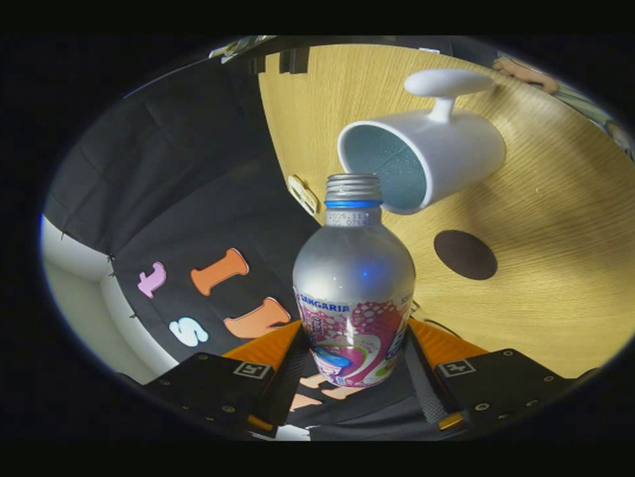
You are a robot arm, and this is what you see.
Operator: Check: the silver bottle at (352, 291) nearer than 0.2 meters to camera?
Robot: yes
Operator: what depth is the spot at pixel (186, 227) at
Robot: Approximately 0.619 meters.
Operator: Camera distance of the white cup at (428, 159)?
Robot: Roughly 0.073 meters.
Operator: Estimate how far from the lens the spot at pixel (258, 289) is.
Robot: 0.629 meters from the camera.
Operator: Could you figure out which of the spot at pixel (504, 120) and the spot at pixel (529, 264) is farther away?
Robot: The spot at pixel (529, 264), I'd say.
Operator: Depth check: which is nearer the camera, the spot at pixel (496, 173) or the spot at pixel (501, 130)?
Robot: The spot at pixel (501, 130) is closer.
